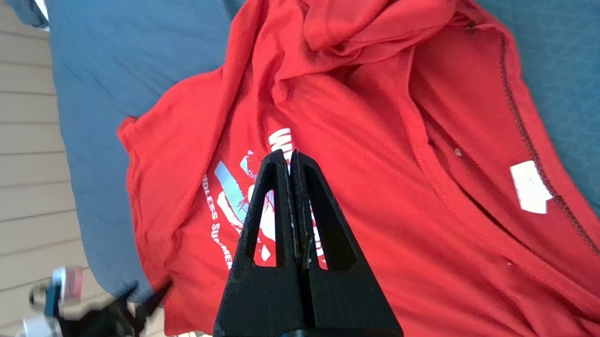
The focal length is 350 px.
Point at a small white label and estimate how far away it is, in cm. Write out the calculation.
Pixel: (534, 195)
Endpoints: (525, 162), (539, 213)
Size in the image = √((539 - 525)² + (213 - 162)²) = 53 px
Actual size ≈ 3.2 cm
Depth = focal length × actual size / size in the image = 350 × 3.2 / 53 = 21.1 cm
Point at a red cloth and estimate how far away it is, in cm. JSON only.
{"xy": [371, 69], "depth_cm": 26.7}
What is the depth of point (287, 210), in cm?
10.0
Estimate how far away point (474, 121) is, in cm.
23.0
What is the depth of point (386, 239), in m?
0.270
